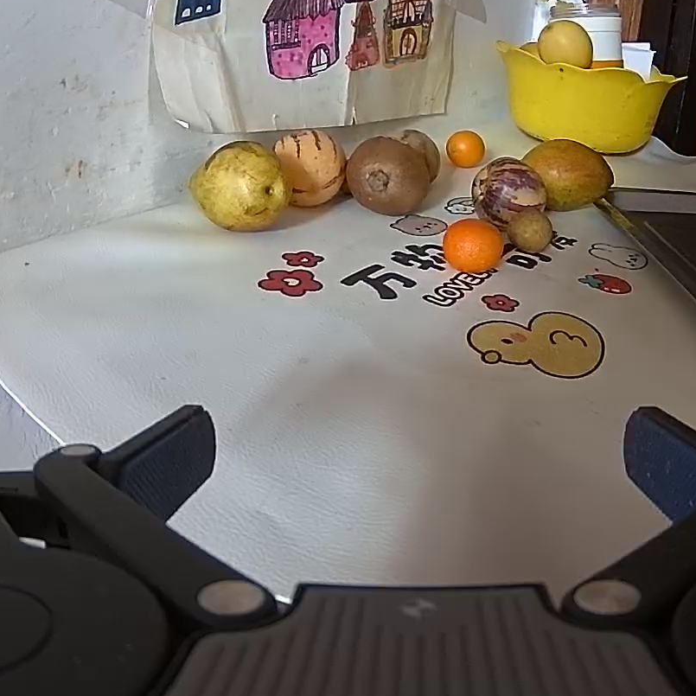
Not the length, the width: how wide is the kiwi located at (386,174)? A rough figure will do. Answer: 5 cm
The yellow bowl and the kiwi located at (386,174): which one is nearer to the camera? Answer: the kiwi
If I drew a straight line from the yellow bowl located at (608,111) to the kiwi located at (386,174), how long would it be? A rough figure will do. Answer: 33 cm
